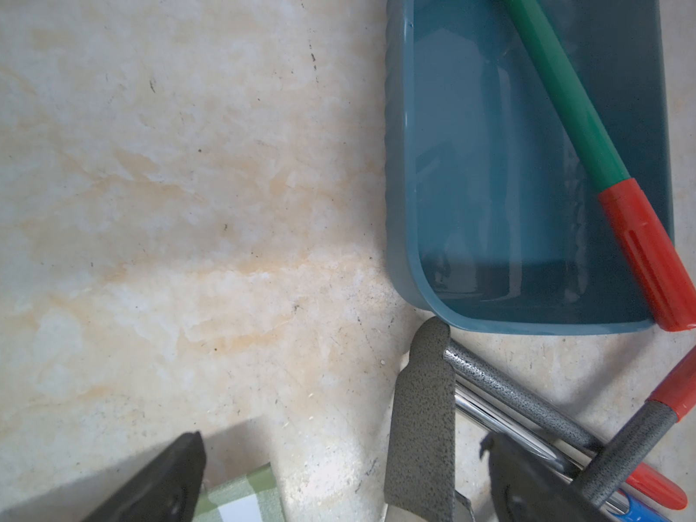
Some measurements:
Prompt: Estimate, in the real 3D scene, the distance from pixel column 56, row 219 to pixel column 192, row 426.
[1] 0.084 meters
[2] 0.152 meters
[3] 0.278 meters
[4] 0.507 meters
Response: 2

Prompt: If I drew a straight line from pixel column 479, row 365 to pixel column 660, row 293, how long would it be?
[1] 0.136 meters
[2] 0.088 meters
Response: 1

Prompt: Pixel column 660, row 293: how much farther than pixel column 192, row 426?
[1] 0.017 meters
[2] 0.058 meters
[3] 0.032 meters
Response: 3

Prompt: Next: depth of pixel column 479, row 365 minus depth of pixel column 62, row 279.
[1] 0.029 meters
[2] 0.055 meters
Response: 2

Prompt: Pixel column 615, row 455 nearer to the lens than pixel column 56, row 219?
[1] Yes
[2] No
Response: 2

